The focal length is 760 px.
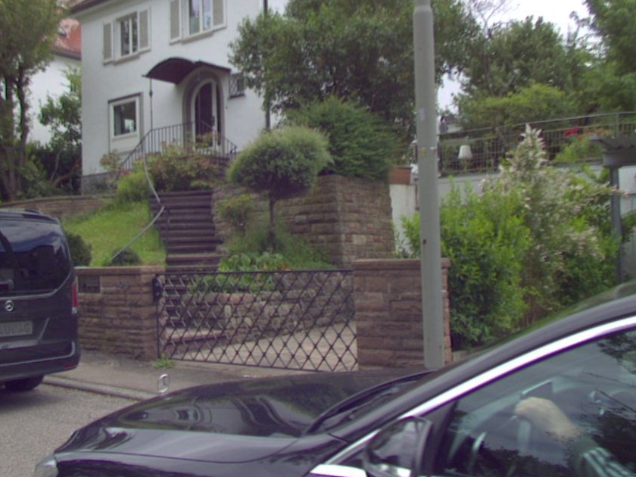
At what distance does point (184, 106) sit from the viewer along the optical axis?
22795mm

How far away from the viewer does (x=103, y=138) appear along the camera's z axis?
82.1 feet

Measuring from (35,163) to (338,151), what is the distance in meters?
15.8

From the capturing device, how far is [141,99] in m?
23.7

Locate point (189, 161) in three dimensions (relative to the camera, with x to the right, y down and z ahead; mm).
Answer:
(-3394, -1963, 19607)

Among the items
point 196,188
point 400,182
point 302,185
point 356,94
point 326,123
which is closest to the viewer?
point 302,185

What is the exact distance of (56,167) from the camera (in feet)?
89.2

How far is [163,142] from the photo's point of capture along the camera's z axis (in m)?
23.3

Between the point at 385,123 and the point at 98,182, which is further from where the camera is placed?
the point at 98,182

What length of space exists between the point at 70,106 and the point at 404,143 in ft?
53.8

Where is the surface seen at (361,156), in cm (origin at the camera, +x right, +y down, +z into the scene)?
(79, -155, 1483)

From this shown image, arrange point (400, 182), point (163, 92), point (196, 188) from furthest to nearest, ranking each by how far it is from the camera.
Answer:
point (163, 92) > point (196, 188) > point (400, 182)

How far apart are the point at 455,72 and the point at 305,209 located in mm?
4246

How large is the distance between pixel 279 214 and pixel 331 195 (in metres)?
1.18

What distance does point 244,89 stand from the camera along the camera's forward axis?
21804 mm

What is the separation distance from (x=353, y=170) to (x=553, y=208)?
561 centimetres

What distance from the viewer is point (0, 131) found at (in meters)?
23.4

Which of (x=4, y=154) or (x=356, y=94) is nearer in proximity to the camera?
(x=356, y=94)

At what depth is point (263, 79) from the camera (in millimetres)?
17709

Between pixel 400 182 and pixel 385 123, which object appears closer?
pixel 385 123

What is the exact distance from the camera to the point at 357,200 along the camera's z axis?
14.9 metres

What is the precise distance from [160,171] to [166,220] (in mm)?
4664

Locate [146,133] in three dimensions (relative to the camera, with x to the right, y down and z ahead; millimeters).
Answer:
(-5534, -3279, 23776)
